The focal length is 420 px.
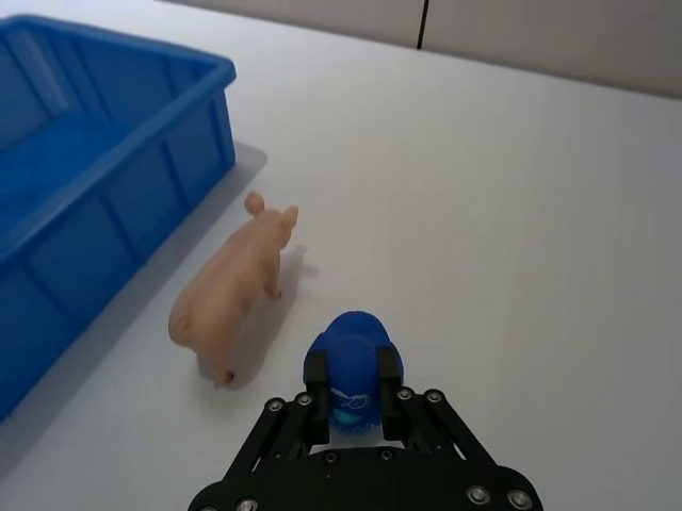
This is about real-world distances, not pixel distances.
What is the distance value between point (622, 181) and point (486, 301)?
6.57 inches

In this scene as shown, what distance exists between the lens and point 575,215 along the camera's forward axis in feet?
0.921

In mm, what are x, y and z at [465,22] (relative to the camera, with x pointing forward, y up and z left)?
(410, 230, -124)

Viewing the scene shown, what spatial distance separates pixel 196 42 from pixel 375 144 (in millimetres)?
249

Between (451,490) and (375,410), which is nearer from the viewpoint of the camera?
(451,490)

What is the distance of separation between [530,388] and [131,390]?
0.190 meters

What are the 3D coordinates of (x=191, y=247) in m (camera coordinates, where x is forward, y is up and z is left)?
(0.254, 0.005, 0.090)

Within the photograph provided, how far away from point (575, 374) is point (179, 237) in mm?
233

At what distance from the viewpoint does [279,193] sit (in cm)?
28.8

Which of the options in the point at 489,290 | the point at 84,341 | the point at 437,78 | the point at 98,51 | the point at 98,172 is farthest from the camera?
the point at 437,78

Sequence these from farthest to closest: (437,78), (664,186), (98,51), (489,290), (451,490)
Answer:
(437,78) → (664,186) → (98,51) → (489,290) → (451,490)

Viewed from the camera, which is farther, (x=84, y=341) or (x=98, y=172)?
(x=84, y=341)

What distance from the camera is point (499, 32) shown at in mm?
406

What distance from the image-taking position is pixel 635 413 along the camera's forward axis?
19.5 centimetres

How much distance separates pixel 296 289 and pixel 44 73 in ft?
0.862

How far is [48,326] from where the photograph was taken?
0.190 meters

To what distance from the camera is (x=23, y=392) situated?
0.190 m

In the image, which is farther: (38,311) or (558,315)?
(558,315)

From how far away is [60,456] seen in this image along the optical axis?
177 mm

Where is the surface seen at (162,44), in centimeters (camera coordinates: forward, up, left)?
(27.1, 13.9, 11.5)

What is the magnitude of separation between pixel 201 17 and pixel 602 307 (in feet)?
1.609

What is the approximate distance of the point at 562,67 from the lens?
1.337ft

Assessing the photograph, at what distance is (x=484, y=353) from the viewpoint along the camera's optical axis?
213mm
